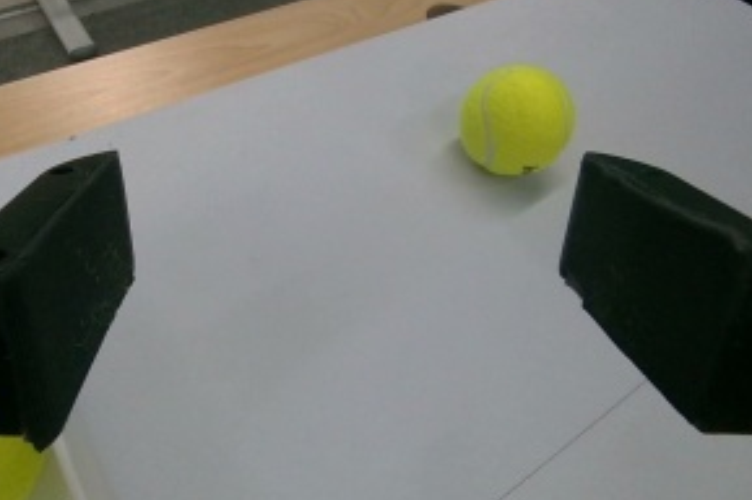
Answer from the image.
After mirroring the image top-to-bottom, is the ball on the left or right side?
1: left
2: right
2
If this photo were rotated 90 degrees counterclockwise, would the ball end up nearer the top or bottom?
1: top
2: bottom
1
